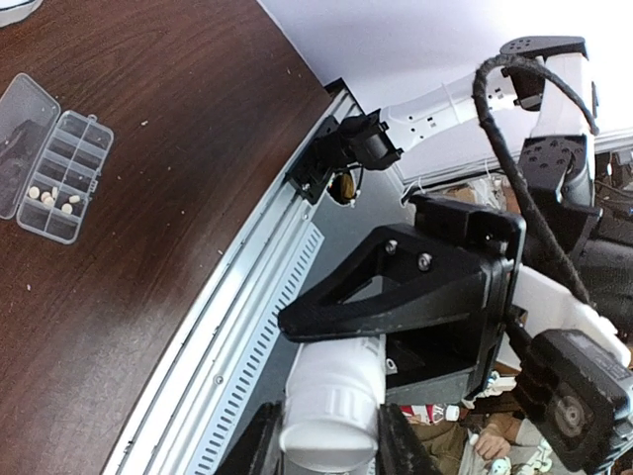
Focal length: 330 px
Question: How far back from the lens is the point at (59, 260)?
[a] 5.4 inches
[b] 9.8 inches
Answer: [b] 9.8 inches

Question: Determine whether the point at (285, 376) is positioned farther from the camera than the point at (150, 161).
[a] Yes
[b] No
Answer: [a] Yes

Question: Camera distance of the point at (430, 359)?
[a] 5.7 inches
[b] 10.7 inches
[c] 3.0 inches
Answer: [a] 5.7 inches

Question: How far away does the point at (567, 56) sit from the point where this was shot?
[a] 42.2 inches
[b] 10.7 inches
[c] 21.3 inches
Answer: [b] 10.7 inches

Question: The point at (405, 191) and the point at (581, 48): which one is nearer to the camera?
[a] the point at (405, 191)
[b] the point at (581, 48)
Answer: [b] the point at (581, 48)

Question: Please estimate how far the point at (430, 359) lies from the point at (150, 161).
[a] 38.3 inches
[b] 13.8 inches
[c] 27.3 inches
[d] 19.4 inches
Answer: [b] 13.8 inches

